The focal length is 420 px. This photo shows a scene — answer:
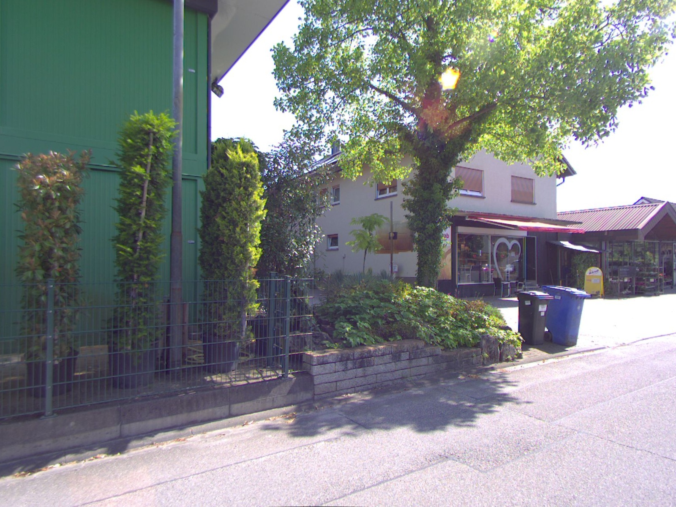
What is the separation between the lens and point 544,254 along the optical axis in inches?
885

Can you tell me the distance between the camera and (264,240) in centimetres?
552

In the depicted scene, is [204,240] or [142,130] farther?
[204,240]

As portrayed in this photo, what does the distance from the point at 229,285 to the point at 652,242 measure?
29566 mm

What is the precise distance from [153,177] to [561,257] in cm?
2412

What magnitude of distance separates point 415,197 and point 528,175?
43.8ft

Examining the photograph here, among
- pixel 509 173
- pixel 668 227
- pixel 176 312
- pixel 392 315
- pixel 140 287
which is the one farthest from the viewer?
pixel 668 227

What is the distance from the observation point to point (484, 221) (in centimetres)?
1983

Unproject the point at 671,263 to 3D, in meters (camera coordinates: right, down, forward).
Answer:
(20.87, 0.63, 27.03)

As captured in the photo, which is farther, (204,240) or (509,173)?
(509,173)

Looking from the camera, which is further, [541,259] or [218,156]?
[541,259]

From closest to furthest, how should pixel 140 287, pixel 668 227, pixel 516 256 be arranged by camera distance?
1. pixel 140 287
2. pixel 516 256
3. pixel 668 227

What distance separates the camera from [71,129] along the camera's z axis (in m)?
5.97

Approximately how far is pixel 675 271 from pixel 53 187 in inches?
1330

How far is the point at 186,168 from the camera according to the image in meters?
6.91

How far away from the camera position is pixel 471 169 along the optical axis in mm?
19612

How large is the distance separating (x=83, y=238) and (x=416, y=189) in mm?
7693

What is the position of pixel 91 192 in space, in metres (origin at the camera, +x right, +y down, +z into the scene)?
(-3.69, -0.87, 6.07)

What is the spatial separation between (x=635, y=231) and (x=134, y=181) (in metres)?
24.1

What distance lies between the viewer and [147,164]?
3.86m

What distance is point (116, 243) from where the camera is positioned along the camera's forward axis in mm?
3719

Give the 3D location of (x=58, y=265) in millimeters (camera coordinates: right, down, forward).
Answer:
(-2416, 104, 3496)

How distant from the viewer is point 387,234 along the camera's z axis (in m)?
11.5
